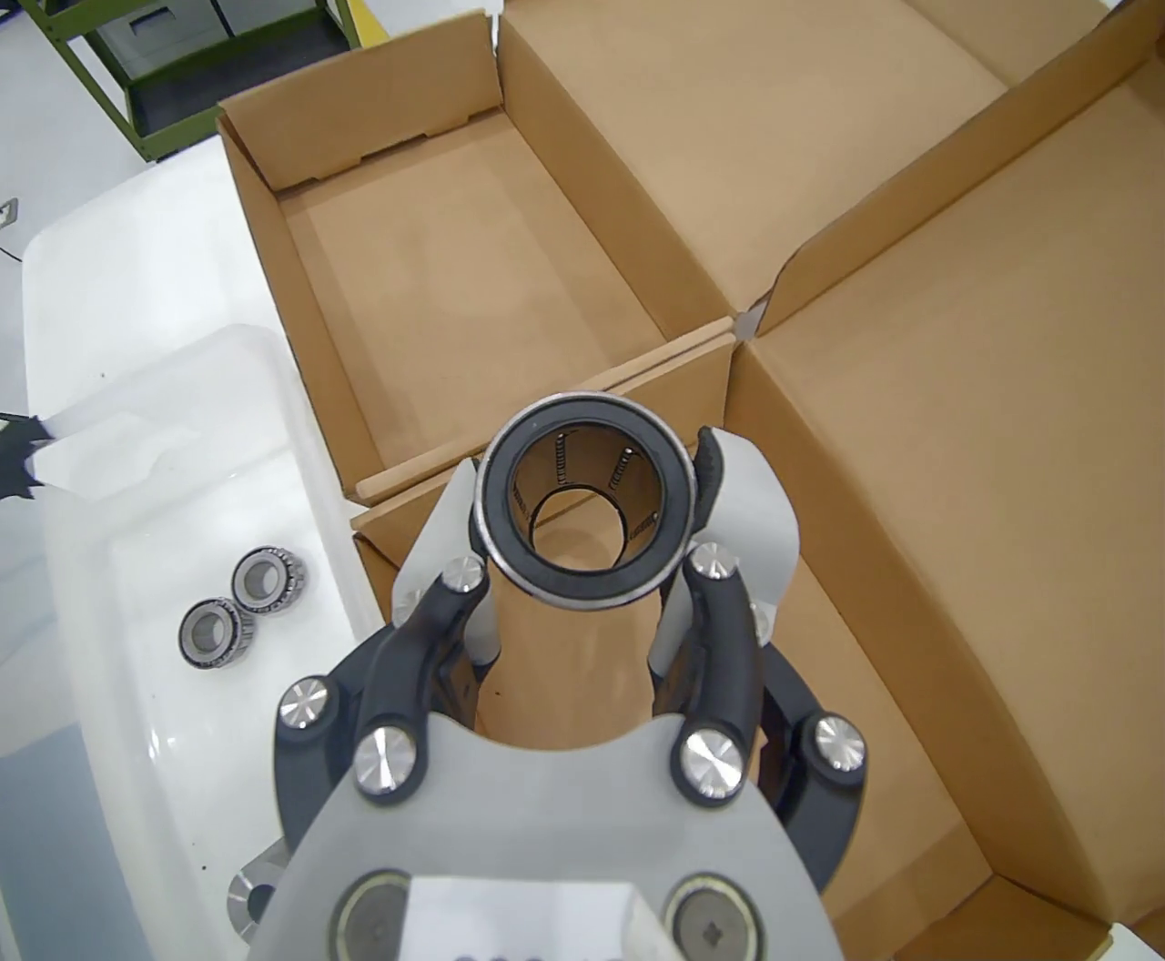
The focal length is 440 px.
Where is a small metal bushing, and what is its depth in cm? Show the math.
Location: (268, 579)
Edge pixels: (232, 580), (305, 580)
Apparent size = 305 - 232 = 73 px
Actual size ≈ 4.1 cm
Distance = focal length · actual size / apparent size = 440 · 4.1 / 73 = 24.7 cm
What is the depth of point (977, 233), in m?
0.165
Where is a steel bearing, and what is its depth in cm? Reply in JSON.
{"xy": [604, 445], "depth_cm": 10.8}
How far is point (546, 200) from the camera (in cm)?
32.5
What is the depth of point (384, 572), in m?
0.199
